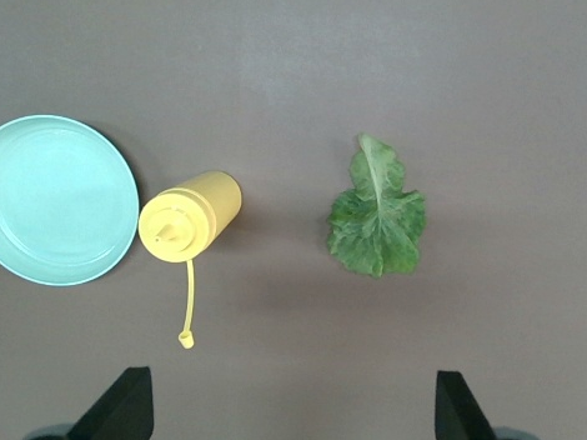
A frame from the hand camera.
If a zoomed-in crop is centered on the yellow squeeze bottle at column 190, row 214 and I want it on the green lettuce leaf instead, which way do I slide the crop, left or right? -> right
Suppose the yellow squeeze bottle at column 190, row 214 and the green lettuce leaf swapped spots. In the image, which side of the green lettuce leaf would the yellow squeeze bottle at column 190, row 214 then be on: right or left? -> right
